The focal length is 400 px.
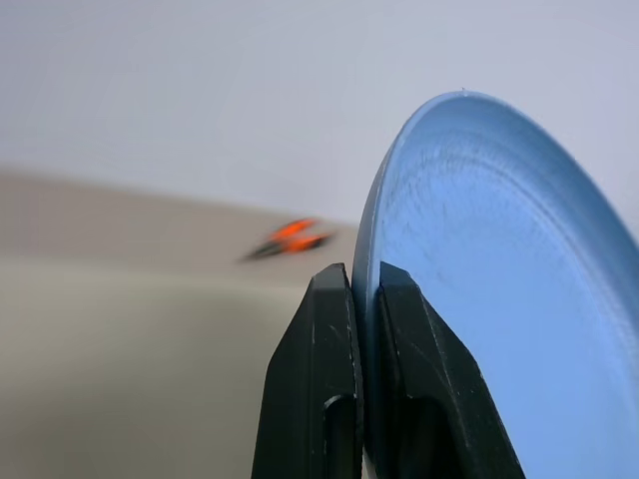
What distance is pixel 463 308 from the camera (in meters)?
0.14

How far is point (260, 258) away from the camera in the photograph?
19.12 inches

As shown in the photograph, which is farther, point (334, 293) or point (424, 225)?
point (424, 225)

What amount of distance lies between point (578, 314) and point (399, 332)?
17.6cm

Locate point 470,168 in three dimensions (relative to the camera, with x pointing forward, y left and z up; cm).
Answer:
(17.3, -6.6, 3.2)

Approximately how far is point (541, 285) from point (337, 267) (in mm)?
146

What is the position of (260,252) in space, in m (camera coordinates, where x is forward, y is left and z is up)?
(0.498, 0.074, -0.015)

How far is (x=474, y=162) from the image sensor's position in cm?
17.5

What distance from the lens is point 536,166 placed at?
0.19m

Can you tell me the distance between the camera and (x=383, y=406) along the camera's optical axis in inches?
2.66

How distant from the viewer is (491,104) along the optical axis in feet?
0.55

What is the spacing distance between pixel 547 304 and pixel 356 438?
0.16 meters

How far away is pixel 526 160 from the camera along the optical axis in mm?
190

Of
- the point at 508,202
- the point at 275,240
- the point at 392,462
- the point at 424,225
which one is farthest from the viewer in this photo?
the point at 275,240

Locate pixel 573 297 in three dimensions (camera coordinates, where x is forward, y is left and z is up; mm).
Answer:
(200, -130, -29)

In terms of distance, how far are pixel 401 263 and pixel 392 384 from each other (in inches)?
2.69

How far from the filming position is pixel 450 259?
0.482 ft

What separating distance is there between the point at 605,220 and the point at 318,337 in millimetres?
221

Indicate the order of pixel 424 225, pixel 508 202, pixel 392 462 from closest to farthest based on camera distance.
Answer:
1. pixel 392 462
2. pixel 424 225
3. pixel 508 202

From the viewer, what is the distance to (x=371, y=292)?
0.08m

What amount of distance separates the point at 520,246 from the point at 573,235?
4.7 cm

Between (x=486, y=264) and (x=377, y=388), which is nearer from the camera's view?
(x=377, y=388)

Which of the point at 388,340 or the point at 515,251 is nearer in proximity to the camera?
the point at 388,340
